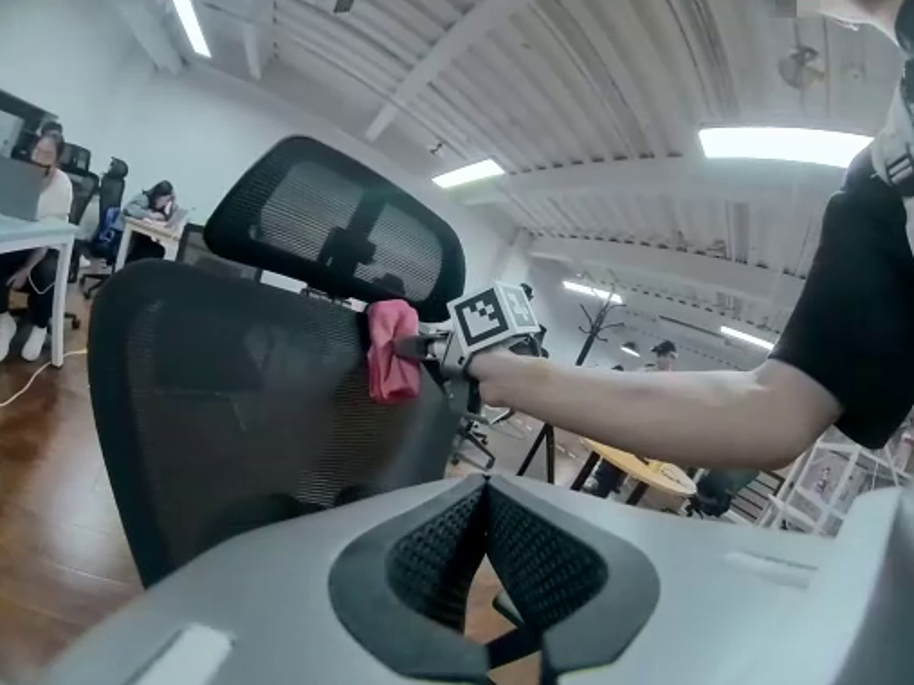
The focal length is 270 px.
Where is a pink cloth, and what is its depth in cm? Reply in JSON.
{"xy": [395, 379], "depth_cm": 35.7}
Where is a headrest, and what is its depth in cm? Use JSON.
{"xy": [310, 215], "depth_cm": 25.8}
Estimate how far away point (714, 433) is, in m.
0.213
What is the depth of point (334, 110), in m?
2.433
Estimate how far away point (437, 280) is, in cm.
39.6
